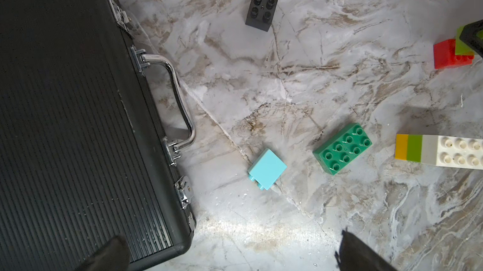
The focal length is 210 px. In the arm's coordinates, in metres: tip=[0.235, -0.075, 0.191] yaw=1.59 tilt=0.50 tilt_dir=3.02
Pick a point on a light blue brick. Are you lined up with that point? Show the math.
Light blue brick: at (267, 168)
Spot straight below the gripper: (222, 170)
Error right in the picture ≈ 0.055 m
Error up in the picture ≈ 0.004 m
Picture right, in the arm's axes = (cos(yaw), sin(yaw)) = (cos(1.59), sin(1.59)) = (-0.019, 1.000)
Picture up, in the arm's axes = (-sin(yaw), cos(yaw)) = (-1.000, -0.019)
Move = error right × picture right + error up × picture up = 0.055 × (-0.019, 1.000) + 0.004 × (-1.000, -0.019) = (-0.005, 0.055) m
Goal = tip + move = (0.235, -0.075) + (-0.005, 0.055) = (0.230, -0.020) m
Length of the move = √((-0.005)² + 0.055²) = 0.055 m
Lined up (within 0.02 m)? 0.055 ≥ 0.02, so no
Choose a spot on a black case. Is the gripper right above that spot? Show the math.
Black case: at (56, 171)
Spot straight below the gripper: (222, 170)
Error right in the picture ≈ -0.163 m
Error up in the picture ≈ 0.012 m
Picture right, in the arm's axes = (cos(yaw), sin(yaw)) = (cos(1.59), sin(1.59)) = (-0.019, 1.000)
Picture up, in the arm's axes = (-sin(yaw), cos(yaw)) = (-1.000, -0.019)
Move = error right × picture right + error up × picture up = -0.163 × (-0.019, 1.000) + 0.012 × (-1.000, -0.019) = (-0.009, -0.163) m
Goal = tip + move = (0.235, -0.075) + (-0.009, -0.163) = (0.226, -0.238) m
Length of the move = √((-0.009)² + (-0.163)²) = 0.163 m
Lined up (within 0.02 m)? 0.163 ≥ 0.02, so no
